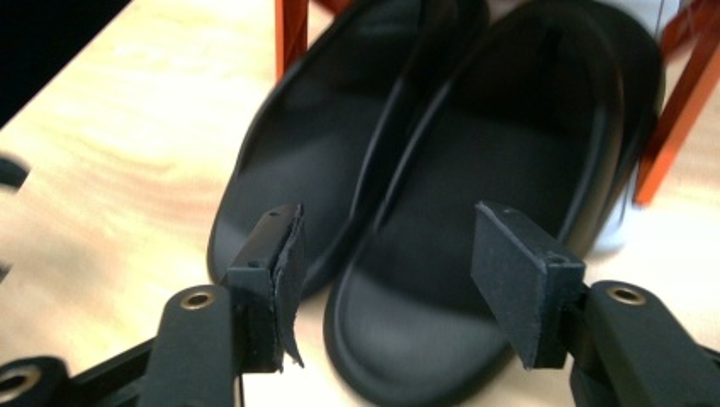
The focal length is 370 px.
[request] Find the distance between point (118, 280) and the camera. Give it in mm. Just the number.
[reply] 257
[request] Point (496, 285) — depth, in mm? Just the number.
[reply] 89
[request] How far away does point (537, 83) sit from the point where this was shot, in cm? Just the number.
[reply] 21.3
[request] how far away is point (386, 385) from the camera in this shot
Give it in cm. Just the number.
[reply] 17.2
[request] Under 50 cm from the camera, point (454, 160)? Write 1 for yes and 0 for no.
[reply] 1
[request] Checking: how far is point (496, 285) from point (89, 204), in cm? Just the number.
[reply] 32.8
